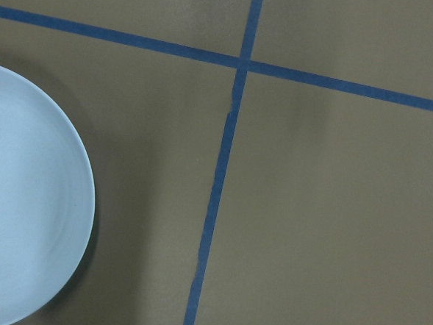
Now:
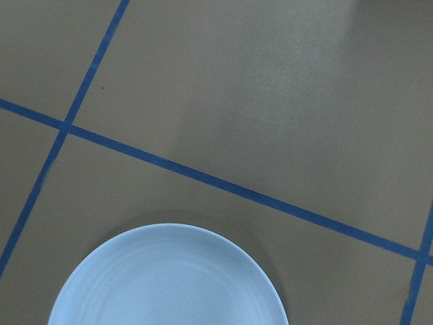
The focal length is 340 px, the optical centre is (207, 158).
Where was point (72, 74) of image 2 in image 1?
out of view
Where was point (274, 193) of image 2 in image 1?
[69, 14]
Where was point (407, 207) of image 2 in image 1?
[223, 10]
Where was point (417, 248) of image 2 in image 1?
[237, 55]
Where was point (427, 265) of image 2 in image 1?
[248, 72]
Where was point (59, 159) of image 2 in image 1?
out of view
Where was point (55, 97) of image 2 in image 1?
out of view
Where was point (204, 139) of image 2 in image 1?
out of view
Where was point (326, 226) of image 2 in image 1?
[134, 43]
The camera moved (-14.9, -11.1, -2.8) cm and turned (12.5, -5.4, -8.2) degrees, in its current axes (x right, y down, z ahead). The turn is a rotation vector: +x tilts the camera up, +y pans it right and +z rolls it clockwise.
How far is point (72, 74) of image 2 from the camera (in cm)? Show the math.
Same point in image 1: out of view, so can't triangulate
Depth by eye ≈ 39.0 cm
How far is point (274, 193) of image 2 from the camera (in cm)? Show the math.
Same point in image 1: (69, 14)
Lens distortion: small
Without the rotation = (69, 14) rotated by (-12.5, 5.4, 8.2) degrees = (127, 84)
Parallax in x = 127 - 274 = -147 px
Pixels from centre = 127 - 207 = -80 px
Depth = (focal length × move right - pixels from centre × move ahead) / parallax = (340 × (-14.9) - (-80) × (-2.8)) / (-147) = (-5066 - 224) / (-147) = -5290 / (-147) = 36.0 cm
